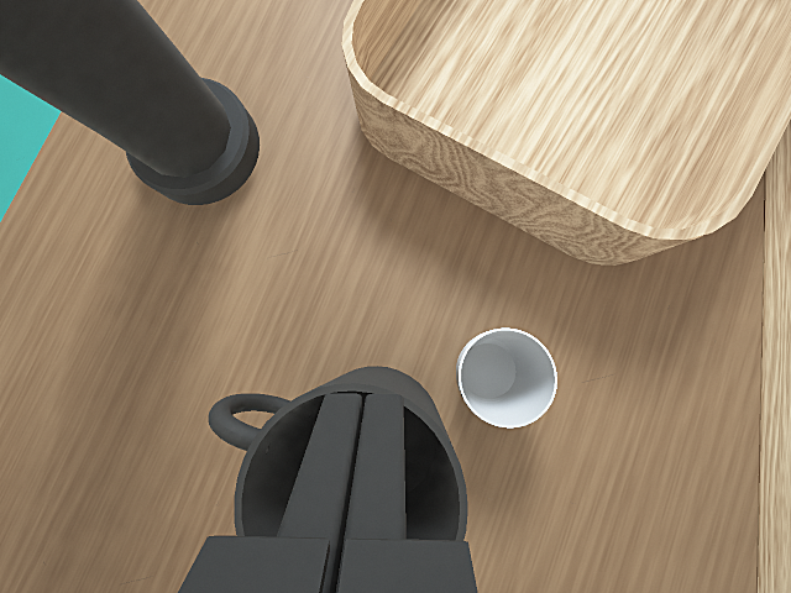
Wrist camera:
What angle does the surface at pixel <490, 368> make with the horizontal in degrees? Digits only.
0

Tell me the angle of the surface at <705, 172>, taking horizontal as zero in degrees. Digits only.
90

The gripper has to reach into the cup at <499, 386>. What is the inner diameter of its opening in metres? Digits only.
0.049

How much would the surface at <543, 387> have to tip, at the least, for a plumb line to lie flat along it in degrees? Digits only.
4

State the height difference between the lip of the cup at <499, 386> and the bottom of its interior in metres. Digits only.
0.045

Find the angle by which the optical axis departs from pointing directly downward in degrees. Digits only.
8

